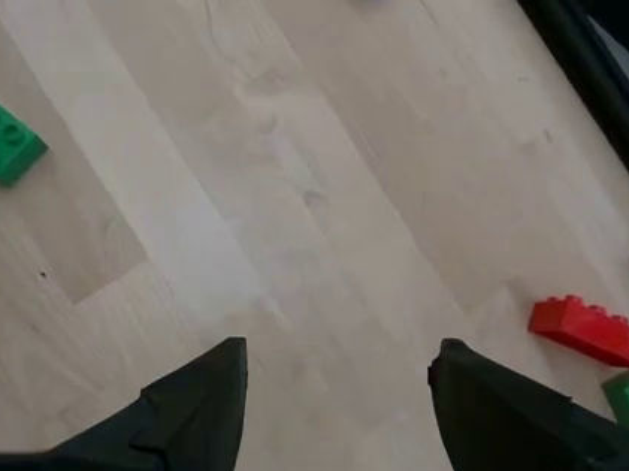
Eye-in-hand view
* **the red brick at pixel (592, 329) sideways correction:** 15.8 centimetres right
